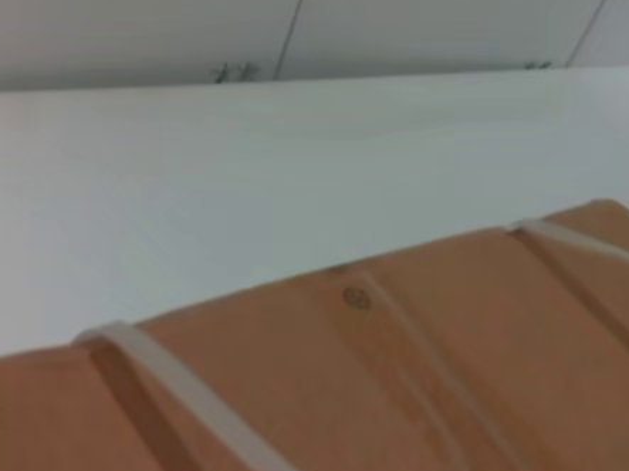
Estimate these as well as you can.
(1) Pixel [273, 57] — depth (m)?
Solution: approximately 0.729 m
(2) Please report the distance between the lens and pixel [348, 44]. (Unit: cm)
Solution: approximately 76.6 cm
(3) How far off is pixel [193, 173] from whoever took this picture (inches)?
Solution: approximately 22.9 in
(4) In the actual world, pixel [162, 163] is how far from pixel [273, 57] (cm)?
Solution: approximately 19.2 cm
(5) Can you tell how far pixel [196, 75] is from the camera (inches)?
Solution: approximately 27.5 in
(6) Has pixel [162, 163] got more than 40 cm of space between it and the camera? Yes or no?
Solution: yes
